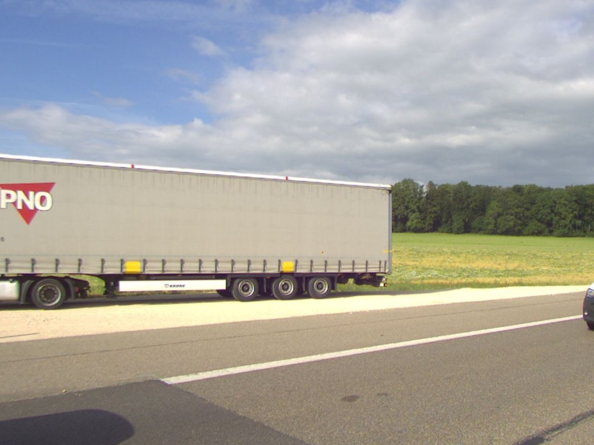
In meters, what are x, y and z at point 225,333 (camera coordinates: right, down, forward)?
(-1.33, 1.99, 9.79)

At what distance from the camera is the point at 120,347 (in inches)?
333

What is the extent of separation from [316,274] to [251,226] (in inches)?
113

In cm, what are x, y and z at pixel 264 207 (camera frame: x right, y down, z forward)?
(-104, -48, 1756)

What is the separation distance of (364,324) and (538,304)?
773 centimetres

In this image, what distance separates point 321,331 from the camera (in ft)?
33.3

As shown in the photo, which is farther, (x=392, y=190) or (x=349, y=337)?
(x=392, y=190)

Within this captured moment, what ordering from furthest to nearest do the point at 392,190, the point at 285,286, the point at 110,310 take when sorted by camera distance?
the point at 392,190
the point at 285,286
the point at 110,310

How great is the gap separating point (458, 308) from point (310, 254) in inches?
214

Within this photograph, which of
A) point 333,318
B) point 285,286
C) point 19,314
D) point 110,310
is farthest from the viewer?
point 285,286

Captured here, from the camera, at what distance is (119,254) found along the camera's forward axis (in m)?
15.7

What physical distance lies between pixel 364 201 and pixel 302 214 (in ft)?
8.30

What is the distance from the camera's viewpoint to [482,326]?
10922mm

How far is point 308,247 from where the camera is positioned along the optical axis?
18074 mm

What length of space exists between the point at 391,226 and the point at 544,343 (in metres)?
11.0

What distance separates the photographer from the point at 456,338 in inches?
367

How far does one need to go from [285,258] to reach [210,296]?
12.3ft

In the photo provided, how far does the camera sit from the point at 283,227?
700 inches

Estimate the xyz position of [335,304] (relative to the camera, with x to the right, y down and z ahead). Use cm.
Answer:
(120, 244, 1622)

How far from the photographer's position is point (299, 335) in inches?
382

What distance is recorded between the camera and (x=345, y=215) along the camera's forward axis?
18.7m

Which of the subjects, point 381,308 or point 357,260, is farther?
point 357,260
